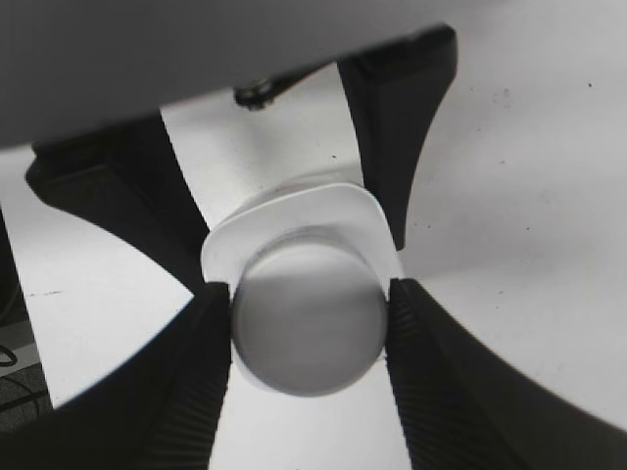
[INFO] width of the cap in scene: 3.7 centimeters
